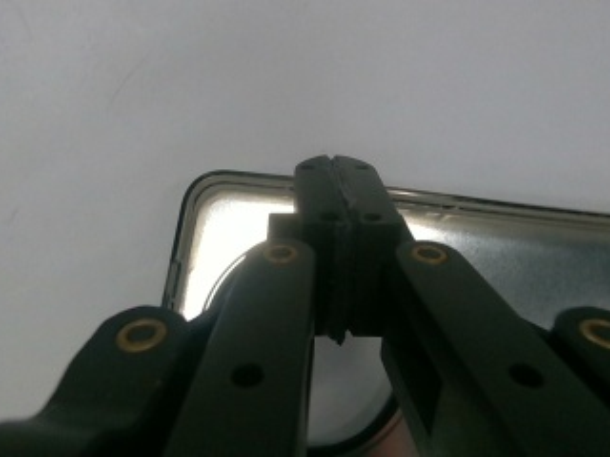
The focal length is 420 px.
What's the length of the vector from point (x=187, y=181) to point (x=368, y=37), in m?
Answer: around 0.071 metres
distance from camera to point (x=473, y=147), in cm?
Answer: around 11.9 centimetres
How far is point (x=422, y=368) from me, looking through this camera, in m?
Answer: around 0.070 metres
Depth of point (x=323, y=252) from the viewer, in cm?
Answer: around 8.6 centimetres
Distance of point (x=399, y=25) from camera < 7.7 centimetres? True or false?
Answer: false
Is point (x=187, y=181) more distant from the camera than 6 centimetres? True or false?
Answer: true
